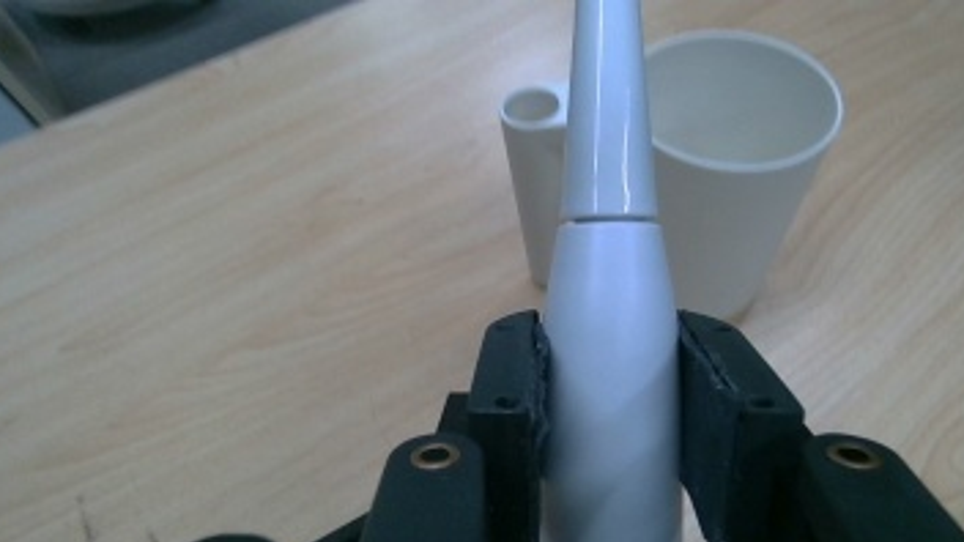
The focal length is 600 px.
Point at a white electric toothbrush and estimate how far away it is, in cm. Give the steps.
Location: (612, 526)
Endpoints: (546, 328), (675, 328)
Size in the image = 675 - 546 = 129 px
Physical size ≈ 2.1 cm
Depth = focal length · physical size / size in the image = 600 · 2.1 / 129 = 9.8 cm
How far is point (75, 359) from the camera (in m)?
0.272
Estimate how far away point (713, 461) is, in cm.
8.2
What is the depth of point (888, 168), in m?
0.313
